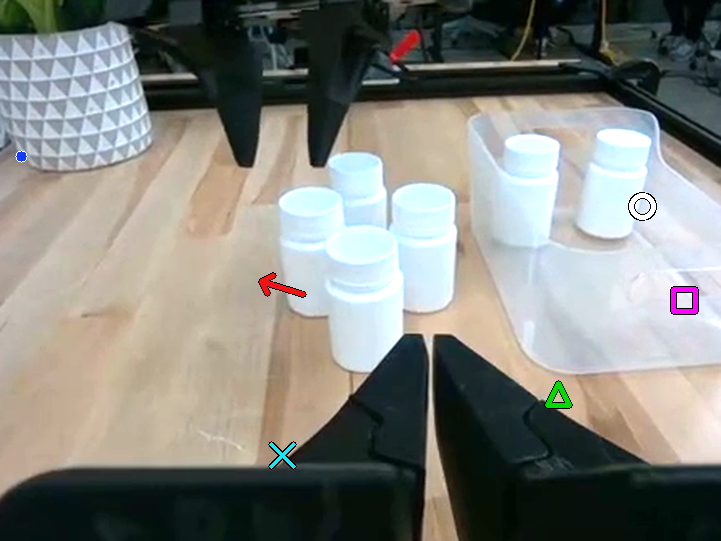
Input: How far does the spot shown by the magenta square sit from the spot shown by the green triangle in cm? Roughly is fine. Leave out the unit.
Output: 8
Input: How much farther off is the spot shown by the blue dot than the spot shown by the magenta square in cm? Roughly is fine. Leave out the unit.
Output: 31
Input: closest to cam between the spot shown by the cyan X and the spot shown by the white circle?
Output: spot shown by the cyan X
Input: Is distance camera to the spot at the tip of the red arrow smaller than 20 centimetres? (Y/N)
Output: N
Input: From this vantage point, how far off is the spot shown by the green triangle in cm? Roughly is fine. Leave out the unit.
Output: 26
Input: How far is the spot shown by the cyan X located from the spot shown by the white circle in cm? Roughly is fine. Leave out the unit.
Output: 31
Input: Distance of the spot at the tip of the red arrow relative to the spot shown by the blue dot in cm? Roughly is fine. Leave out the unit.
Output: 35
